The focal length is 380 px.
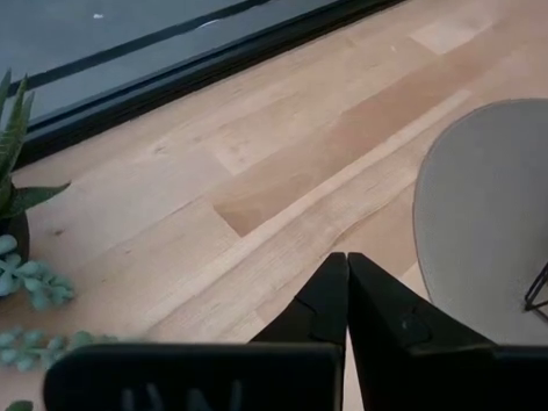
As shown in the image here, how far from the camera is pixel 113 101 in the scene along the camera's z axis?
323 millimetres

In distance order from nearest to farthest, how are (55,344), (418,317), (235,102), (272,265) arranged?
(418,317), (55,344), (272,265), (235,102)

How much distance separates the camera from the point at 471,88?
393 millimetres

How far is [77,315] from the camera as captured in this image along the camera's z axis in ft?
0.790

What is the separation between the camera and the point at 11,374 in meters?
0.221

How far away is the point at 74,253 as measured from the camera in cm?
26.3

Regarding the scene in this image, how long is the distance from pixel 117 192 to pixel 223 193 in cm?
7.8

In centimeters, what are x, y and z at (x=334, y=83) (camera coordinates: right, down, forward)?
(6.3, -12.5, 38.1)

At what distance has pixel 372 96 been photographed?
373 millimetres

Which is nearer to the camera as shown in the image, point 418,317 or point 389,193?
point 418,317

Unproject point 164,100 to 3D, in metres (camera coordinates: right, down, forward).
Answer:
(-0.096, -0.093, 0.344)

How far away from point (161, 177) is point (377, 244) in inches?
6.90

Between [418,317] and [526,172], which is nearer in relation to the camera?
[418,317]

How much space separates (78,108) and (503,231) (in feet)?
1.180

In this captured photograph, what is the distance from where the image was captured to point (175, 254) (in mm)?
267

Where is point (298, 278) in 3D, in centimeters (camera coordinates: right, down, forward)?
(1.8, 5.1, 26.3)

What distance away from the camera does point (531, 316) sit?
25.2 cm

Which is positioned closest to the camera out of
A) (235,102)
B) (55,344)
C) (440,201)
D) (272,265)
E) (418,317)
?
(418,317)

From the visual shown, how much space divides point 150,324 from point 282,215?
0.387 feet

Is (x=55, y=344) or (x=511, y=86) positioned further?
(x=511, y=86)

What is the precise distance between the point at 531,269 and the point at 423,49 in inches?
11.04

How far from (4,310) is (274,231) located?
6.85 inches

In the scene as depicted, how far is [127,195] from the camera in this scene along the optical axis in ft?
0.954
